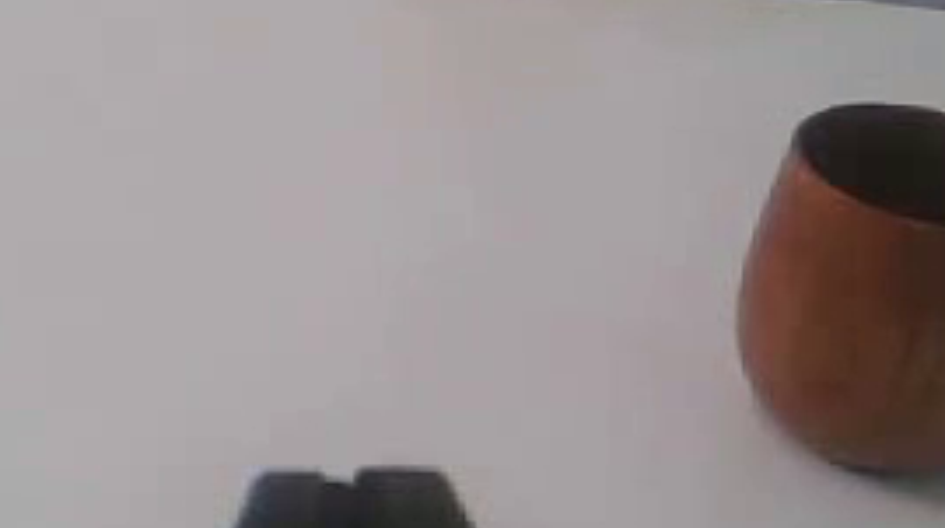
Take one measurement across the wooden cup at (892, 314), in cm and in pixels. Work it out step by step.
Actual size ≈ 8.1 cm
Edges: (854, 470), (943, 114)
Size in pixels = sqrt((943 - 854)^2 + (470 - 114)^2) = 367 px
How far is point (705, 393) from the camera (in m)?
0.394
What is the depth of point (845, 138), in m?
0.383
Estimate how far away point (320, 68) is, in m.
0.535
